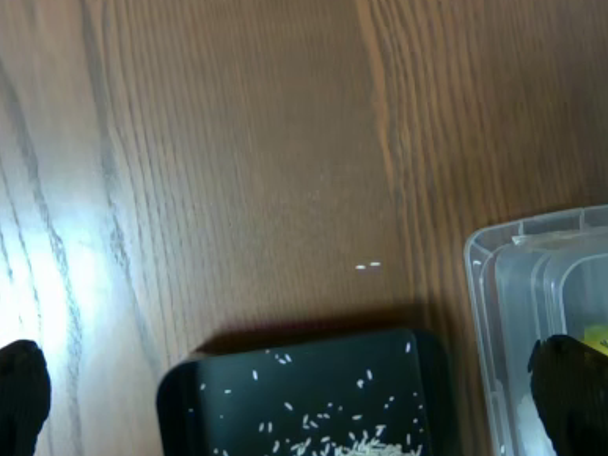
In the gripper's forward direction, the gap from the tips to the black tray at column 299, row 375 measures 19.5 cm.
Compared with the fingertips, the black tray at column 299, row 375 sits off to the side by 1.0 cm right.
